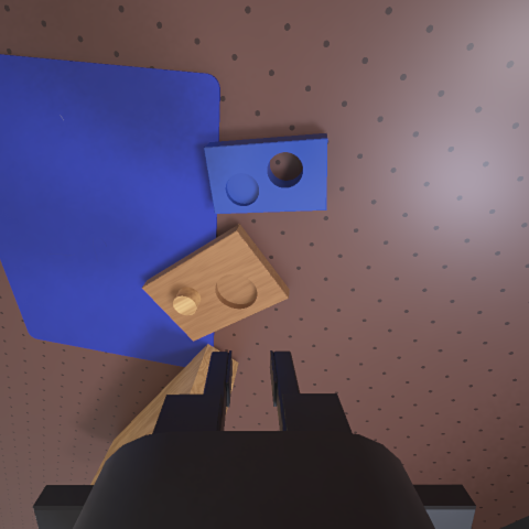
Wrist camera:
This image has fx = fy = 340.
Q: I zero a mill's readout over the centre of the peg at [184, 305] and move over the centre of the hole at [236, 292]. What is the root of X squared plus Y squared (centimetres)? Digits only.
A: 4
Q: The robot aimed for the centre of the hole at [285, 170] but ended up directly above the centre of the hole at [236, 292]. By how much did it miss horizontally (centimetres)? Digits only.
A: 11
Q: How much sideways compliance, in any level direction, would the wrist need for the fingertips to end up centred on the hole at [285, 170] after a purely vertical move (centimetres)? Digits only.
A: 4
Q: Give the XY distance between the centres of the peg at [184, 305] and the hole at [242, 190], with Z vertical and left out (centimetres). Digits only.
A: 11
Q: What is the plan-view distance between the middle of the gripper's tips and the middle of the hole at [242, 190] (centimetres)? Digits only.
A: 4
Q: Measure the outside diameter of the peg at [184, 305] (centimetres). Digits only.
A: 2
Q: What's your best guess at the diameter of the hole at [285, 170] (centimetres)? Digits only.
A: 2
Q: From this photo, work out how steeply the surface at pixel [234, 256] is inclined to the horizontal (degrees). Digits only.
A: 0
